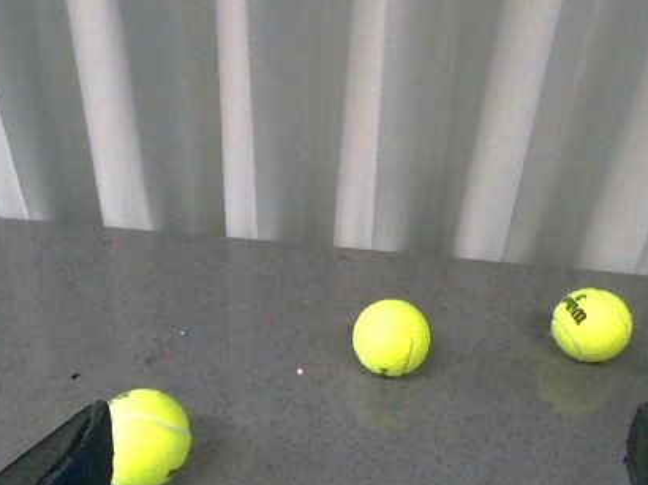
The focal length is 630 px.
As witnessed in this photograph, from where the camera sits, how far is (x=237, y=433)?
18.57 inches

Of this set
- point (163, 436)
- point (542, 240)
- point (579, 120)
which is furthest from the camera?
point (542, 240)

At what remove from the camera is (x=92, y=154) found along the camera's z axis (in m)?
0.76

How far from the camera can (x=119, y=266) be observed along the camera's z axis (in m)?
0.70

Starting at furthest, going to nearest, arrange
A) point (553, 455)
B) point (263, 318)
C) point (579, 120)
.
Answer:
point (579, 120)
point (263, 318)
point (553, 455)

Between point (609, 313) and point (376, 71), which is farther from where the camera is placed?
point (376, 71)

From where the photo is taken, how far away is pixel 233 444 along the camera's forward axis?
0.46 meters

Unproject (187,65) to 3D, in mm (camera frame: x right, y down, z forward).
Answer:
(-148, -190, 696)

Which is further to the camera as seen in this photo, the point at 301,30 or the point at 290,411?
the point at 301,30

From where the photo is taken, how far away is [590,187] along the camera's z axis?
727mm

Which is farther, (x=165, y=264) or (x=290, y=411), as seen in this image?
(x=165, y=264)

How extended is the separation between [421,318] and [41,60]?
1.705ft

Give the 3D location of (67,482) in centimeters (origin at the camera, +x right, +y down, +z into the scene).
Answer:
(-3.4, 3.1, 7.9)

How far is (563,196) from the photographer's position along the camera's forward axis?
73.1 centimetres

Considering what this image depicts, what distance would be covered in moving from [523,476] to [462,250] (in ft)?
1.14

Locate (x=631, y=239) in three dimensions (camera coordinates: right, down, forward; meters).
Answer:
(0.352, -0.003, 0.733)

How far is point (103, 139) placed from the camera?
73.7cm

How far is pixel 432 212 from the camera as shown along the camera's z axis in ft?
2.46

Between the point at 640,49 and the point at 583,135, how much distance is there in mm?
96

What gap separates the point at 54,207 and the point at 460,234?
0.51 m

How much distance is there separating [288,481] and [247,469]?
3.1 centimetres

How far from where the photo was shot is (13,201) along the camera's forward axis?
78.9cm

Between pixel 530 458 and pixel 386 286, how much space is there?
26.8 centimetres
